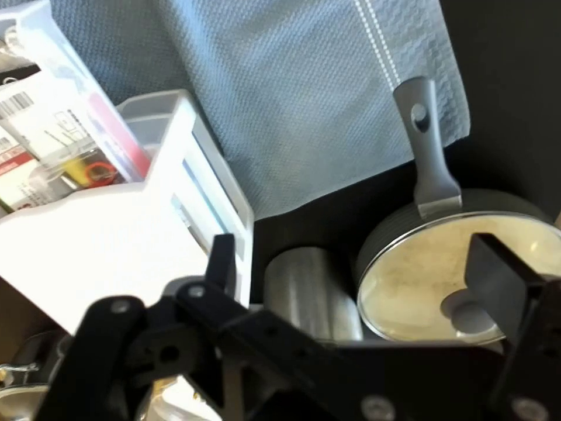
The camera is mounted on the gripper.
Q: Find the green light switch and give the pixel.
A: The camera can't see the green light switch from here.
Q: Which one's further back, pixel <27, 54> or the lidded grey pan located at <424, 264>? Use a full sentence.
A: Between the lidded grey pan located at <424, 264> and pixel <27, 54>, the one that lies farther from the camera is the lidded grey pan located at <424, 264>.
